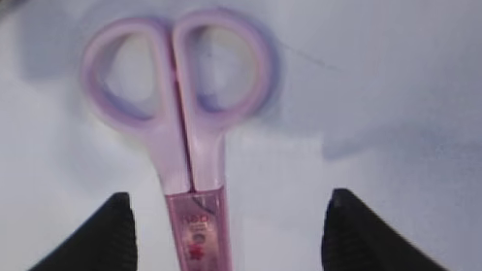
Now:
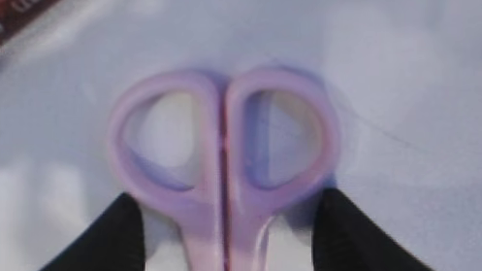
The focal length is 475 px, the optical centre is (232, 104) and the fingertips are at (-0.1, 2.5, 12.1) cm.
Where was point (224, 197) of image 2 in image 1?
[181, 120]
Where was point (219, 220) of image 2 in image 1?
[180, 140]
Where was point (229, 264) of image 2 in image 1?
[192, 177]
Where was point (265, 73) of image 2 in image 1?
[201, 12]
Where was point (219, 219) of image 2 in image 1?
[180, 138]
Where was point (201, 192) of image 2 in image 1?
[162, 118]
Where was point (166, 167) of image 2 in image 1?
[133, 102]
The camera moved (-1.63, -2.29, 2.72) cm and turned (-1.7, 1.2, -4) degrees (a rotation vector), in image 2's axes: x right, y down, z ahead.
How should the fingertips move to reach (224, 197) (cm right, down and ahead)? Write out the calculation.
Match in image 1: (181, 120)
Lens distortion: small
With the camera's turn undone = (181, 120) rotated by (1.7, -1.2, 4) degrees = (170, 102)
Disparity in y = 102 - 197 = -95 px
Pixels from centre = 102 - 104 = -2 px
Depth = (focal length * move down - pixels from centre * move ahead) / disparity = (475 * (-2.29) - (-2) * 2.72) / (-95) = (-1087.75 - (-5.44)) / (-95) = -1082.31 / (-95) = 11.4 cm
Right of the camera = (x - centre x) * depth / focal length = (224 - 232) * 11.4 / 475 = -0.2 cm
Down from the camera = (y - centre y) * depth / focal length = (197 - 104) * 11.4 / 475 = 2.2 cm
Offset = (right, down, depth) - fingertips = (-0.2, 2.2, 11.4) - (-0.1, 2.5, 12.1) = (-0.1, -0.3, -0.7) cm
Between the fingers? yes
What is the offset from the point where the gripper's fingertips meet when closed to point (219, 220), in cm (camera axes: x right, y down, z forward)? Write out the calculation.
Match in image 1: (180, 140)
Lens distortion: small
With the camera's turn undone = (180, 140) rotated by (1.7, -1.2, 4) degrees = (168, 122)
Disparity in y = 122 - 220 = -98 px
Pixels from centre = 122 - 104 = 18 px
Depth = (focal length * move down - pixels from centre * move ahead) / disparity = (475 * (-2.29) - 18 * 2.72) / (-98) = (-1087.75 - 48.96) / (-98) = -1136.71 / (-98) = 11.6 cm
Right of the camera = (x - centre x) * depth / focal length = (219 - 232) * 11.6 / 475 = -0.3 cm
Down from the camera = (y - centre y) * depth / focal length = (220 - 104) * 11.6 / 475 = 2.8 cm
Offset = (right, down, depth) - fingertips = (-0.3, 2.8, 11.6) - (-0.1, 2.5, 12.1) = (-0.2, 0.3, -0.5) cm
Between the fingers? yes
